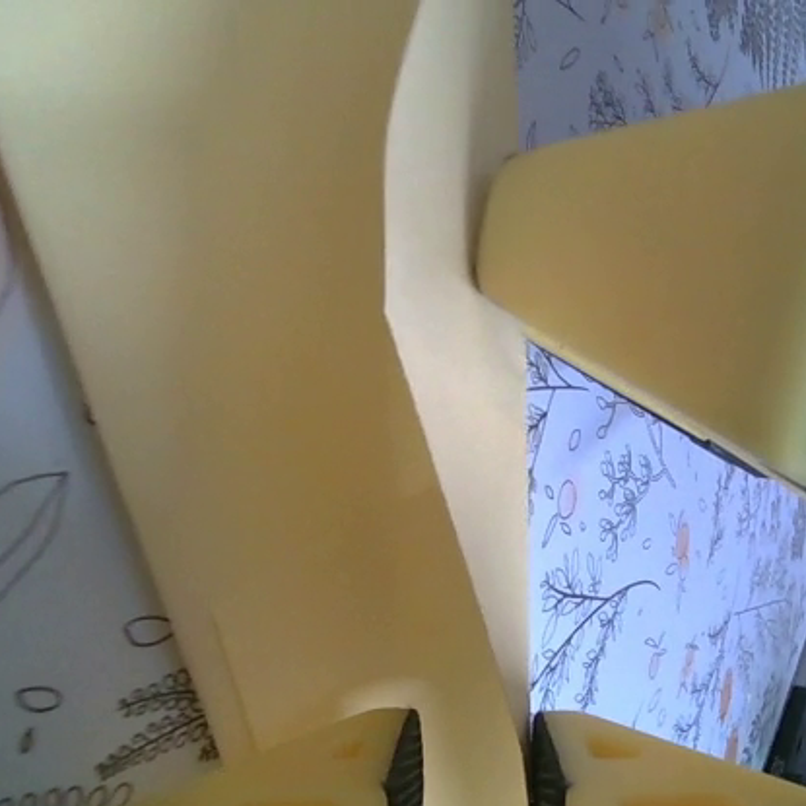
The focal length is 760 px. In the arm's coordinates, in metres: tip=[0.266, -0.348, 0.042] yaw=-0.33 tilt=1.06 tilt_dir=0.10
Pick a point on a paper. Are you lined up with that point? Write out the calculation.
Paper: pixel (263, 350)
Going straight down, the gripper lands at: (477, 744)
Error right in the picture ≈ -0.018 m
Error up in the picture ≈ 0.048 m
Picture right, in the arm's axes = (cos(yaw), sin(yaw)) = (cos(-0.33), sin(-0.33)) = (0.946, -0.324)
Picture up, in the arm's axes = (-sin(yaw), cos(yaw)) = (0.324, 0.946)
Move = error right × picture right + error up × picture up = -0.018 × (0.946, -0.324) + 0.048 × (0.324, 0.946) = (-0.001, 0.051) m
Target = tip + move = (0.266, -0.348) + (-0.001, 0.051) = (0.265, -0.297) m
Distance to move = √((-0.001)² + 0.051²) = 0.051 m
Lined up (within 0.02 m)? 0.051 ≥ 0.02, so no
